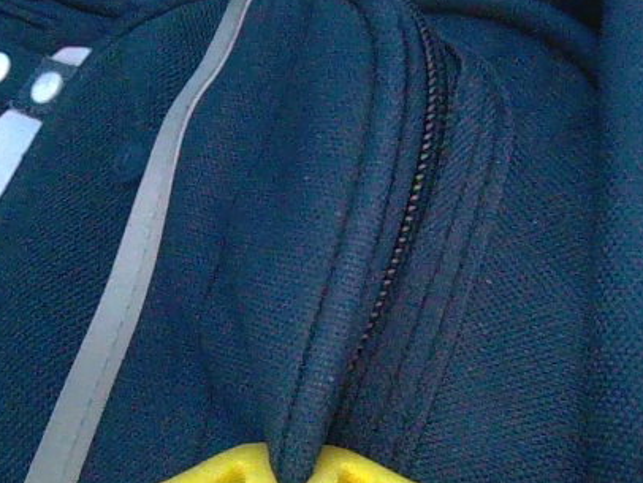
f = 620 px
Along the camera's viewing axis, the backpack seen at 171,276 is 4 inches out.
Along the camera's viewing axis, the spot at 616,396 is 3 inches out.
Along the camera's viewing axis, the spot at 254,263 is 4 inches out.
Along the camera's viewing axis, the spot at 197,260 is 4 inches out.
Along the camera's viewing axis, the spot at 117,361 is 4 inches out.
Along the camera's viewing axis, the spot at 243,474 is 3 inches out.
